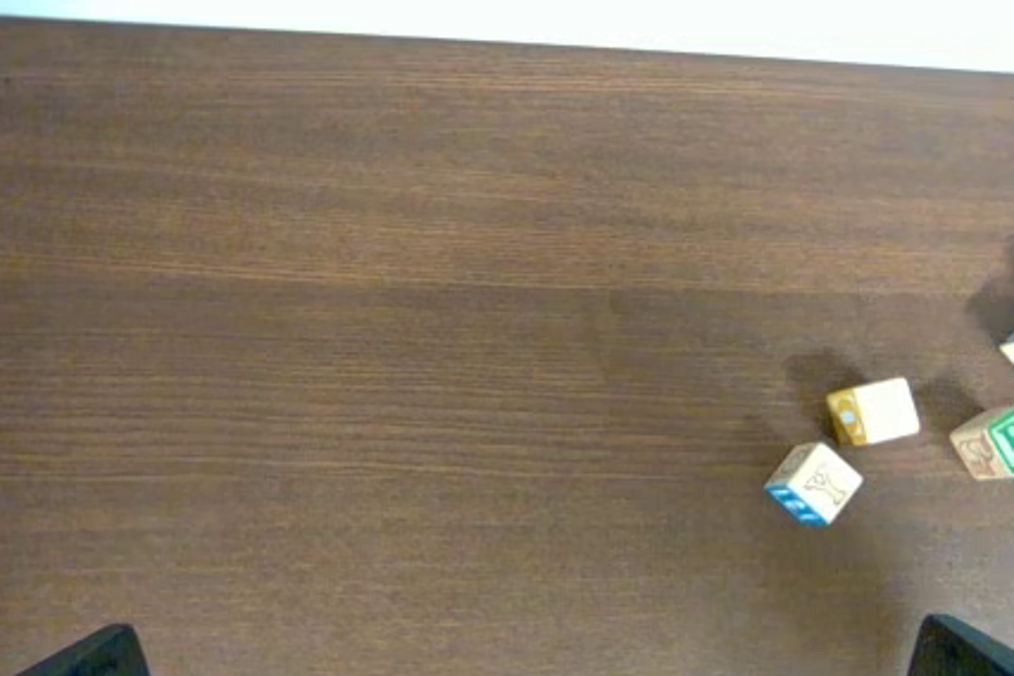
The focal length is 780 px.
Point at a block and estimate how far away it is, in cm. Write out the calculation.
Location: (815, 482)
Edge pixels: (784, 459), (841, 506)
Apparent size = sqrt((841 - 784)**2 + (506 - 459)**2) = 74 px
Real size ~ 3.6 cm
Distance = focal length * real size / apparent size = 780 * 3.6 / 74 = 37.9 cm
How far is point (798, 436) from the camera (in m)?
0.430
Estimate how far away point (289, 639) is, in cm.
38.3
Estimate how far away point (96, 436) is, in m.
0.390
